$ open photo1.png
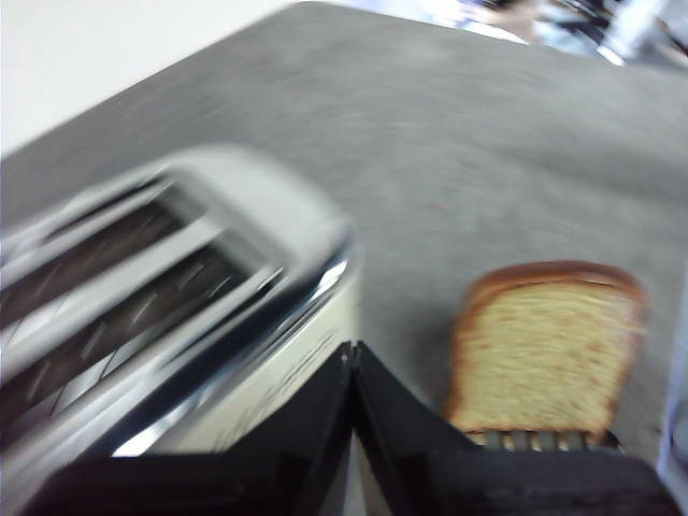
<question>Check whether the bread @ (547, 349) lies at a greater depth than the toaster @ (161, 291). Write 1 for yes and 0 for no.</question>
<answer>1</answer>
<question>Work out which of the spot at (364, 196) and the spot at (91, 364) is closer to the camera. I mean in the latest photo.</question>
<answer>spot at (91, 364)</answer>
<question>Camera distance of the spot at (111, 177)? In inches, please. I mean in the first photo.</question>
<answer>23.3</answer>
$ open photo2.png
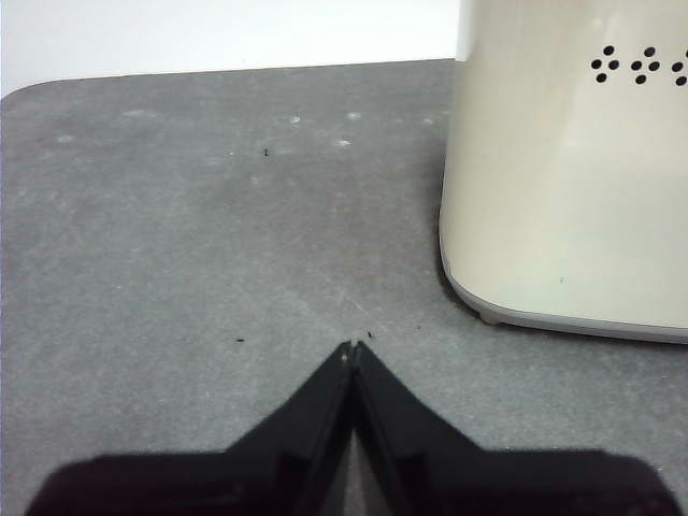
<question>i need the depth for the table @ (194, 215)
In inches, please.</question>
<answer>14.8</answer>
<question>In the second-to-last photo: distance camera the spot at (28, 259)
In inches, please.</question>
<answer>9.6</answer>
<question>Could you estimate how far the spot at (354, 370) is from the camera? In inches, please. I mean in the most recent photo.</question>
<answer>4.4</answer>
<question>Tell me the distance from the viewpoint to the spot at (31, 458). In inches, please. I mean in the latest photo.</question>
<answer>8.6</answer>
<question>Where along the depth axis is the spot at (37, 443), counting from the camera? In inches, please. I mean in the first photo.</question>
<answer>6.6</answer>
